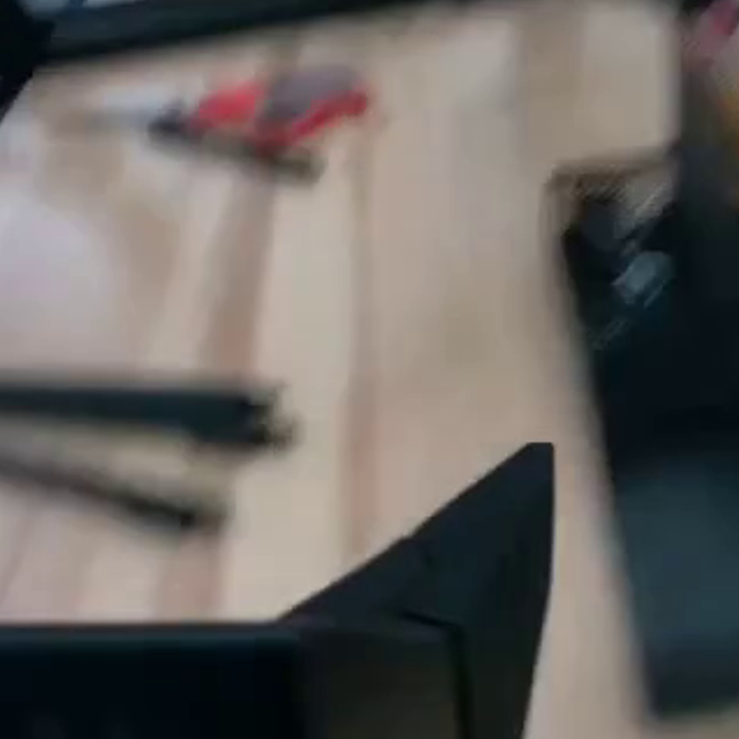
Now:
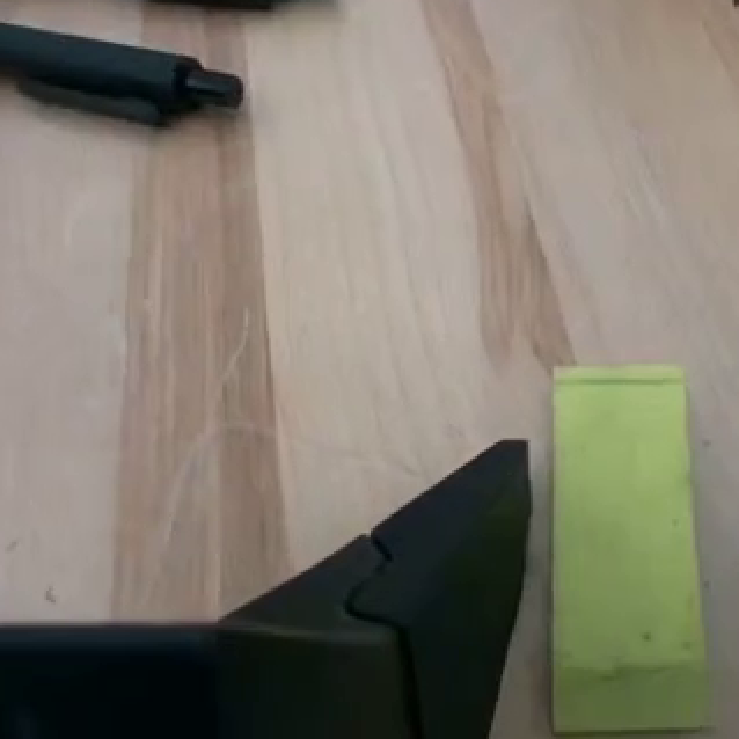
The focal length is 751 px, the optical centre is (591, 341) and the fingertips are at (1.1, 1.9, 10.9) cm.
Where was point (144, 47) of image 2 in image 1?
[185, 484]
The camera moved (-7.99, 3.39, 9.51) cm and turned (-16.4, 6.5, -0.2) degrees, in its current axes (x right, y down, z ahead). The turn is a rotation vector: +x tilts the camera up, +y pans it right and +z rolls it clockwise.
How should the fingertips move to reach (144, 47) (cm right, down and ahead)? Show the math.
Same point in image 1: (185, 484)
Lens distortion: small
Corrected for the turn = (185, 484) rotated by (16.4, -6.5, 0.2) degrees = (73, 268)
Parallax in y = 268 − 47 = 221 px
Pixels from centre = 268 − 341 = -73 px
Depth = (focal length × move down − pixels from centre × move ahead) ÷ parallax = (751 × 3.39 − (-73) × 9.51) ÷ 221 = (2545.89 − (-694.23)) ÷ 221 = 3240.12 ÷ 221 = 14.7 cm
Right of the camera ≈ -8.9 cm
Down from the camera ≈ -5.8 cm
From the fingertips = (right, down, depth) − fingertips = (-8.9, -5.8, 14.7) − (1.1, 1.9, 10.9) = (-10.0, -7.7, 3.8) cm
Between the fingers? no
